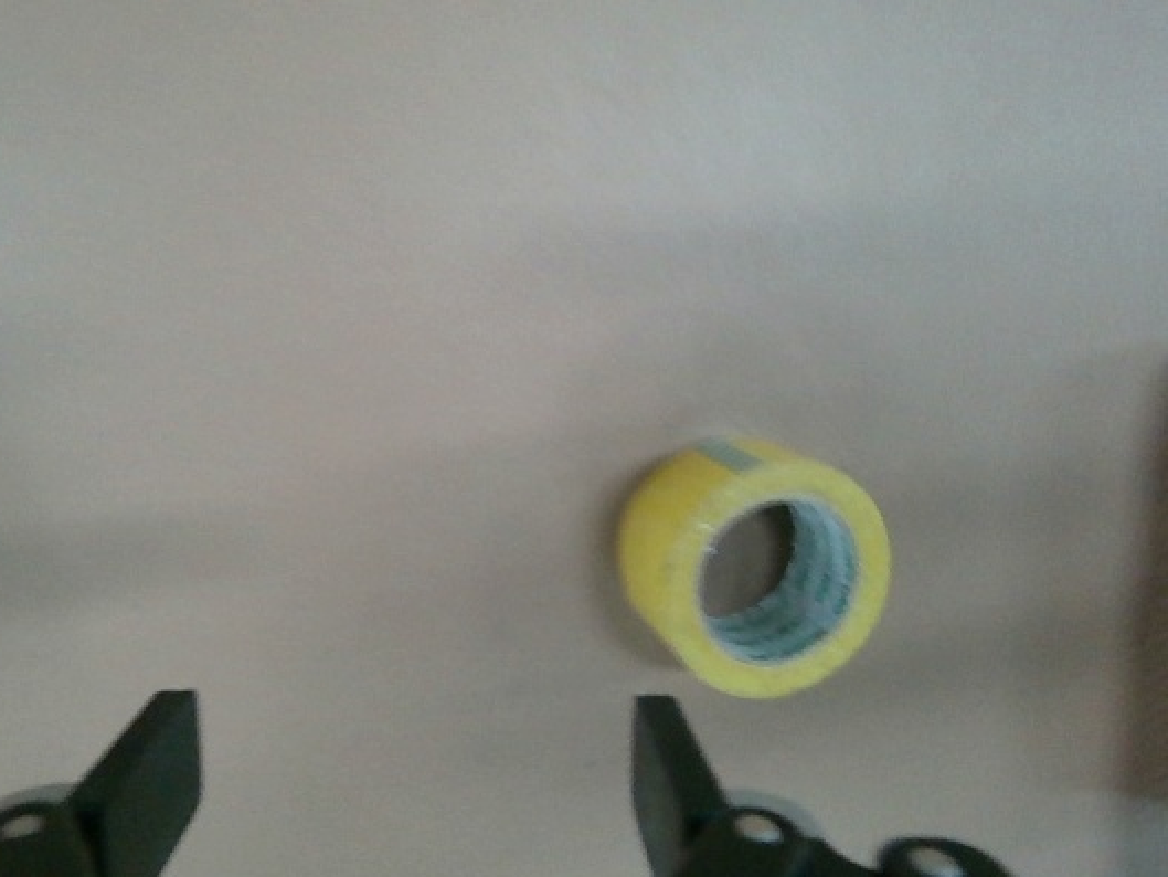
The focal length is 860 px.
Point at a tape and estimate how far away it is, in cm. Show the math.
Pixel: (773, 648)
Opposite edges: (660, 463), (852, 656)
Size in the image = sqrt((852 - 660)**2 + (656 - 463)**2) = 272 px
True size ~ 12.2 cm
Distance = focal length * true size / size in the image = 860 * 12.2 / 272 = 38.6 cm
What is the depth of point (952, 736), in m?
0.463
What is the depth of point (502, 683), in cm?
40.2
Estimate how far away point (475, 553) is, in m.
0.386
